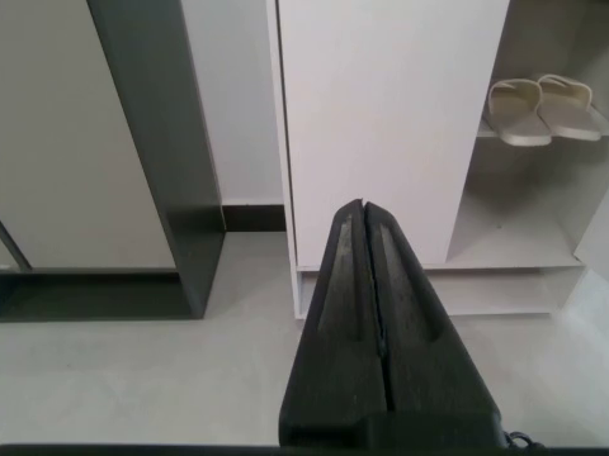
depth of pixel (52, 196)
Measure in cm. A rough figure will do. Say it as you would aloud. sixty-one centimetres
What distance separates pixel (347, 31) from the camera, in cm? A rough figure will do. Say it as you would aloud. forty-six centimetres
Quick one: depth of pixel (201, 229), in cm? A rough figure will do. Say it as you would aloud. seventy-nine centimetres
